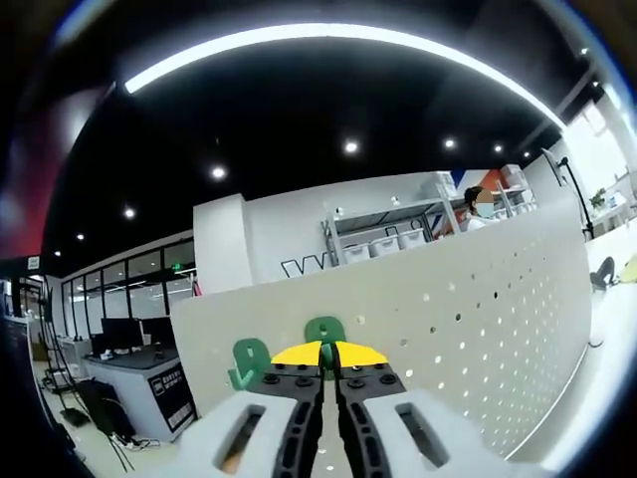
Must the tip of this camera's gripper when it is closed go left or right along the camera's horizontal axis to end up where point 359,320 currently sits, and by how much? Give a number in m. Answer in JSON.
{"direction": "right", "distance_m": 0.026}

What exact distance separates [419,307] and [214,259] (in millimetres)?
2550

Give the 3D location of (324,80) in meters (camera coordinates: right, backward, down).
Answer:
(0.012, -1.692, -1.688)

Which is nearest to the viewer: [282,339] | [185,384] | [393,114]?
[282,339]

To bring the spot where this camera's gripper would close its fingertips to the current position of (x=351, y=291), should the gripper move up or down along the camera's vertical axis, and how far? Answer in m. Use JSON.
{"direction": "up", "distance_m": 0.019}

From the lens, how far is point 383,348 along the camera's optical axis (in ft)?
0.417

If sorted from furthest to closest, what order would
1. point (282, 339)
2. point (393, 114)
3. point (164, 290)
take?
point (164, 290) > point (393, 114) > point (282, 339)

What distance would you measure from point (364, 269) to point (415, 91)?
277.4 cm

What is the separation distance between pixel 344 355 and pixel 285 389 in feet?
0.130

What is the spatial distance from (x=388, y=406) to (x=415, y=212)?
2911 millimetres

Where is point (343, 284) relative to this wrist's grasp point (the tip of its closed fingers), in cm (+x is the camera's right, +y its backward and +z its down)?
(1.6, -1.2, -2.4)

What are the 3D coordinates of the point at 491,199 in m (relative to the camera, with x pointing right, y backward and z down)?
(1.406, -1.325, -0.371)

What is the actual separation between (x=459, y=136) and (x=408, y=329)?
12.834 ft

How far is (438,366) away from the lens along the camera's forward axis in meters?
0.124

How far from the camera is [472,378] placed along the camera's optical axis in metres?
0.120

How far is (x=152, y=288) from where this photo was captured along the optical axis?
9.008ft

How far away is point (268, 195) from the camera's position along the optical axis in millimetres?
2962

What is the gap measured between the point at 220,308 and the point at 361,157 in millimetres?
3131

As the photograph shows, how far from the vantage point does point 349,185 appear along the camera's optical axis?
9.827 feet

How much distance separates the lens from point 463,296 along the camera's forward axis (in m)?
0.138

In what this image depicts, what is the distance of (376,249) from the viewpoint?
2.119 meters

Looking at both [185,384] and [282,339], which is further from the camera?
[185,384]

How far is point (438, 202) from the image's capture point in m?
2.359

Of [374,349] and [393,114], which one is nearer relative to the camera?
[374,349]

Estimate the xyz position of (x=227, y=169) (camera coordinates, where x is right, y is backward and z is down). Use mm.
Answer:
(-1307, -2518, -1003)

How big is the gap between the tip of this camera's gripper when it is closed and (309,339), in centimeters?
1.2

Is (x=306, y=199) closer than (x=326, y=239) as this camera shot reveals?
No
